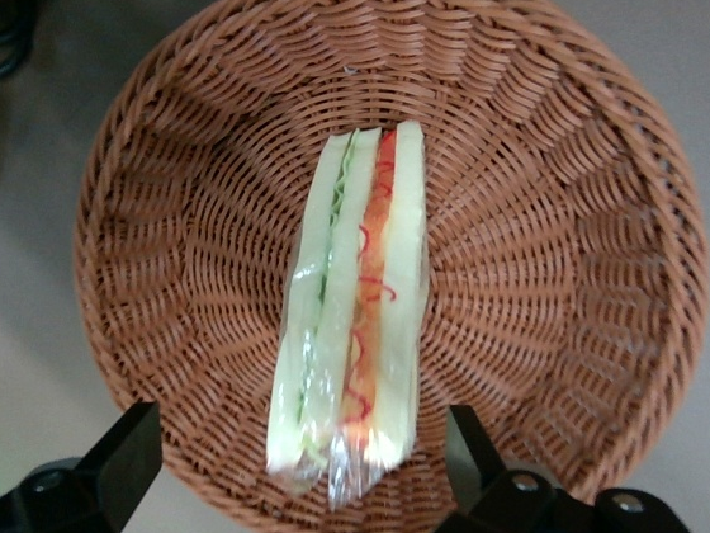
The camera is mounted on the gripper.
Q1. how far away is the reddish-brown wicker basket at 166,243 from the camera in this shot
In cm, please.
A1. The camera is 27.5 centimetres from the reddish-brown wicker basket at 166,243.

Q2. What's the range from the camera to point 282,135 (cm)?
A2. Estimated at 25.3 centimetres.

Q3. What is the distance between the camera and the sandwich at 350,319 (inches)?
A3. 7.1 inches or so.

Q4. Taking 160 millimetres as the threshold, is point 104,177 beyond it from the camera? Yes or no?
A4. yes

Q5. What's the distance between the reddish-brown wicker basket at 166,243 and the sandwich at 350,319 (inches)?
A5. About 5.7 inches.

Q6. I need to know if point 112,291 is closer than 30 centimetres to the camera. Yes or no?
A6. yes

